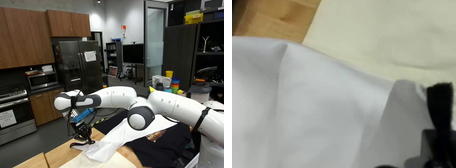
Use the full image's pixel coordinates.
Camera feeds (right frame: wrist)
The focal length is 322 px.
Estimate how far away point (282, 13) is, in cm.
33.3
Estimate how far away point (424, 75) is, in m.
0.32
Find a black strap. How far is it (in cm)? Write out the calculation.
Pixel: (440, 103)
Edge pixels: (428, 110), (452, 110)
Apparent span = 452 − 428 = 24 px
Real span ≈ 1.1 cm
Distance = focal length × real span / apparent span = 322 × 1.1 / 24 = 14.8 cm
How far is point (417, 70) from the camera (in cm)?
31.7
